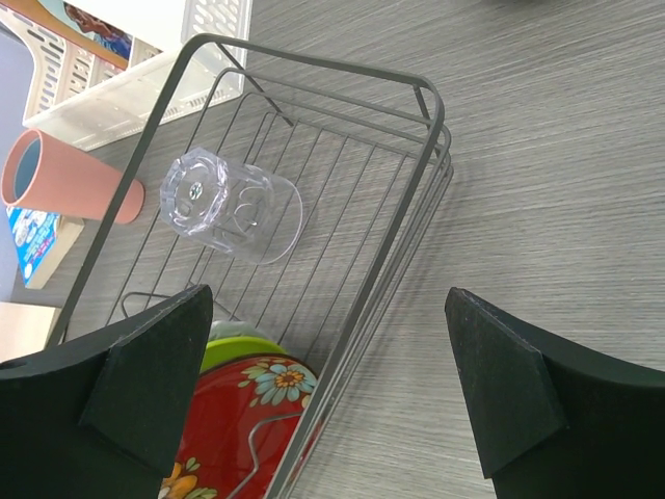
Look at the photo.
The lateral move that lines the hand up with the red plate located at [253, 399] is two inches left.
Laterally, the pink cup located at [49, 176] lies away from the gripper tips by eleven inches left.
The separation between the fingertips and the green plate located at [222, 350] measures five inches.
